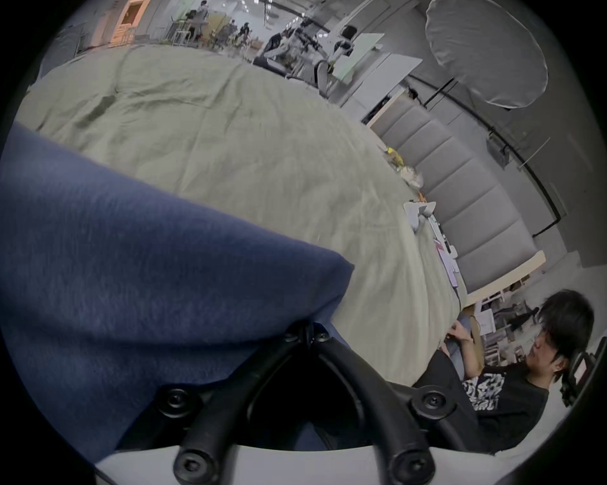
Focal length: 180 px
Query: From the camera, how far is pixel <268, 183>?
A. 139 cm
B. 67 cm
C. 33 cm
D. 16 cm
Result: D
Query: If you measured from the camera, would pixel <293, 86> or pixel <249, 151> be closer?
A. pixel <293, 86>
B. pixel <249, 151>
Result: B
Query: In three-dimensional space, how far apart are pixel <438, 181> and pixel <293, 86>?
A. 73 cm
B. 40 cm
C. 22 cm
D. 12 cm
Result: A
Query: Work out how far pixel <438, 181> is from the camera's viewpoint.
A. 27 cm
B. 41 cm
C. 17 cm
D. 64 cm
Result: D
Query: What distance separates pixel <305, 156> from the camera?
A. 40 cm
B. 71 cm
C. 23 cm
Result: C
